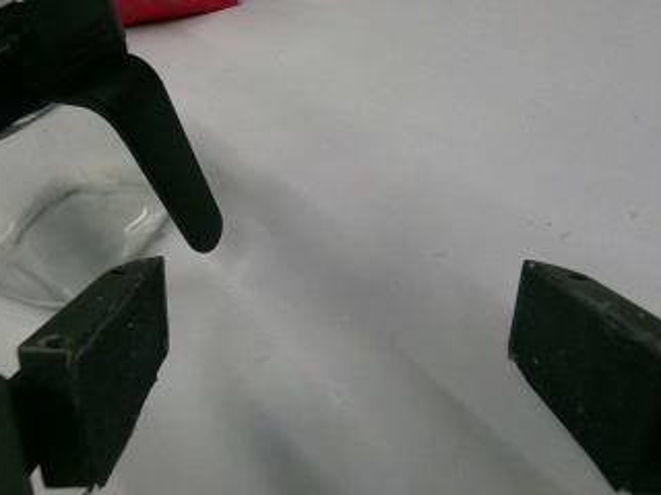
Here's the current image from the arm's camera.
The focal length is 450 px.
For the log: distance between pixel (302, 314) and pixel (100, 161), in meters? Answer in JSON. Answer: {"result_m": 0.134}
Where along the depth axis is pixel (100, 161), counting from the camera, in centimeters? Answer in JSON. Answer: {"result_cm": 20.6}
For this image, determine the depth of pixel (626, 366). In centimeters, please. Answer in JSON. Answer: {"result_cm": 7.0}
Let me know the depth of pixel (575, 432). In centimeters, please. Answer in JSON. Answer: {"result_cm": 8.2}
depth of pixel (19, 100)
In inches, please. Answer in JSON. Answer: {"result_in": 3.9}
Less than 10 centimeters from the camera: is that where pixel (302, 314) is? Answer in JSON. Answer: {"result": false}
